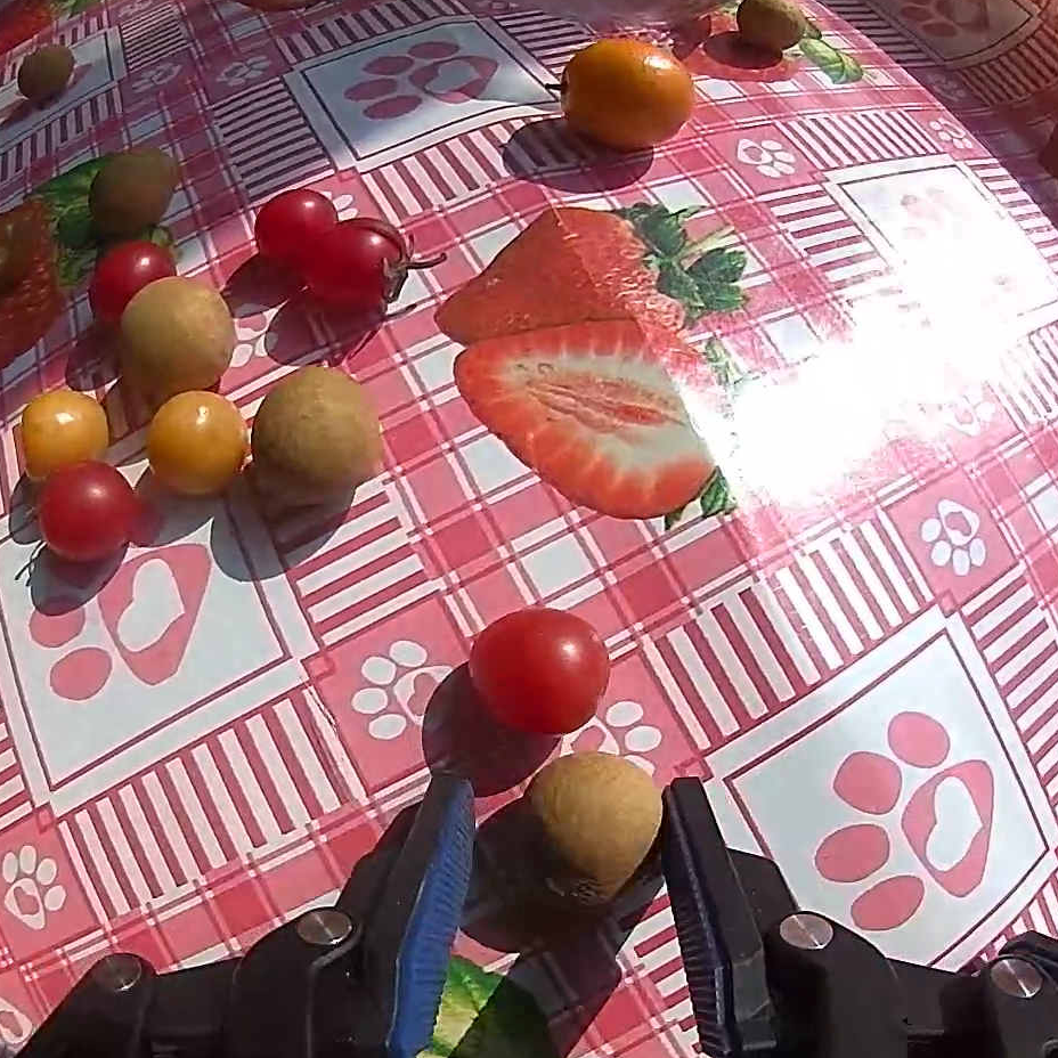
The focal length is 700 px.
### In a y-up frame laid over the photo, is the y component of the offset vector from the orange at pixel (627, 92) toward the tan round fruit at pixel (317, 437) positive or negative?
negative

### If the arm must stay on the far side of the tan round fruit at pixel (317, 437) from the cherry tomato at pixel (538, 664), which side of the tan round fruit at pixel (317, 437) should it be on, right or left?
left

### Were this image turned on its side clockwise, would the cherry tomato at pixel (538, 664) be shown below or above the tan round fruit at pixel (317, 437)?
below

